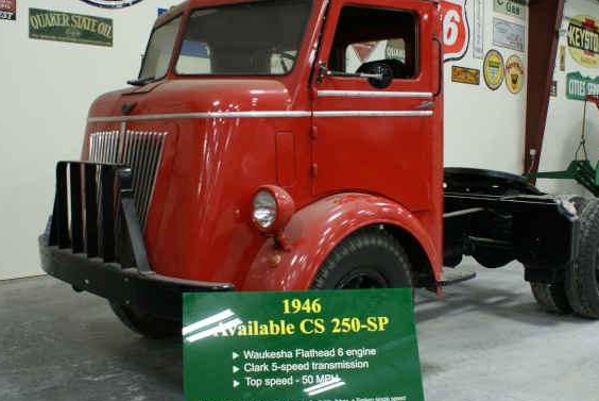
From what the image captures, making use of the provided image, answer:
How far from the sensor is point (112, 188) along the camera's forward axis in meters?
3.04

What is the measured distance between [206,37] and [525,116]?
8.94m

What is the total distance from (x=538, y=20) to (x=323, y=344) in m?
10.7

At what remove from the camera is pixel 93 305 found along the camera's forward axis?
197 inches

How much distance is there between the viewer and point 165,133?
2994mm

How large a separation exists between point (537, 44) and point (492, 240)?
25.0 feet

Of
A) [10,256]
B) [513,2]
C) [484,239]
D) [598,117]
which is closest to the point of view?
[484,239]

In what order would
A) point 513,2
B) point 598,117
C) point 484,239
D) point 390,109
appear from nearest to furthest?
point 390,109 < point 484,239 < point 513,2 < point 598,117

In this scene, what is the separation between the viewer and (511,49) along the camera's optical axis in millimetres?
10921

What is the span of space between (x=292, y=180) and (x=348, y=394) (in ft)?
4.86

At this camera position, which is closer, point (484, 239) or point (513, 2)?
point (484, 239)

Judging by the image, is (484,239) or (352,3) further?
(484,239)

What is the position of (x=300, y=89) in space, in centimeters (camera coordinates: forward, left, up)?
(308, 0, 51)

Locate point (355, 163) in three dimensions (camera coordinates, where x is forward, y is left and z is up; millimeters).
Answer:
(3315, -279, 186)

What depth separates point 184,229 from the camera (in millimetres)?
2866

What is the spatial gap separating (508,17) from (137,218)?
9314 millimetres

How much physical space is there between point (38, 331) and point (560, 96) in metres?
10.7

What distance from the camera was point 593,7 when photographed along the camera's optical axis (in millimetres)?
13115

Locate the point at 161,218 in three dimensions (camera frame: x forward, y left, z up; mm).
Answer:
(2970, 612, -80)

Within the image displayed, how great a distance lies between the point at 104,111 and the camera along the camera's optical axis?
11.5 ft

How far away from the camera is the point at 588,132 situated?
13.1 metres

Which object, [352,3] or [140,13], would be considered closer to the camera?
[352,3]

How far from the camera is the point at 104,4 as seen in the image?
606 cm
